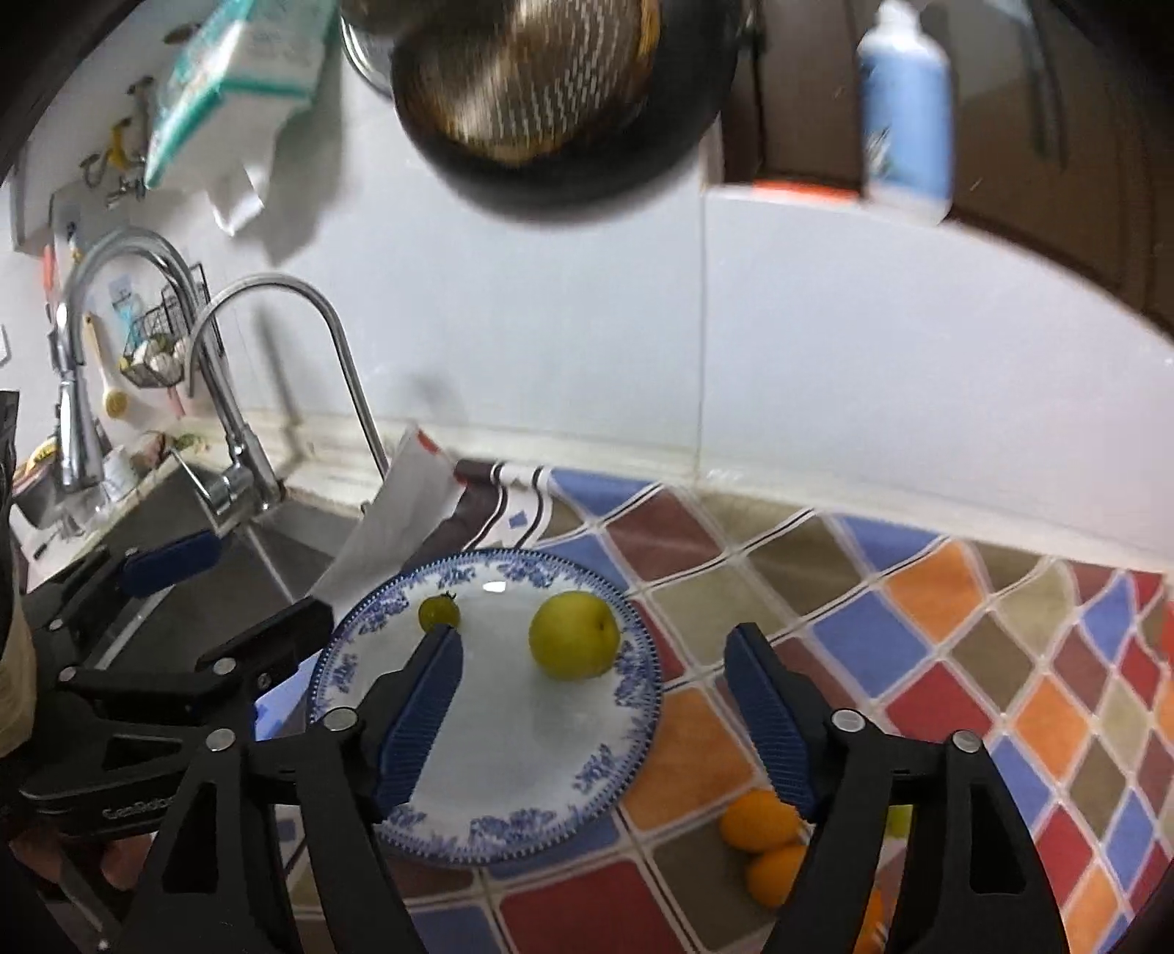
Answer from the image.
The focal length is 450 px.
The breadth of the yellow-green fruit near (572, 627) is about 49 mm.
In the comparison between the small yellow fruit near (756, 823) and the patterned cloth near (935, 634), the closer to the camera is the small yellow fruit.
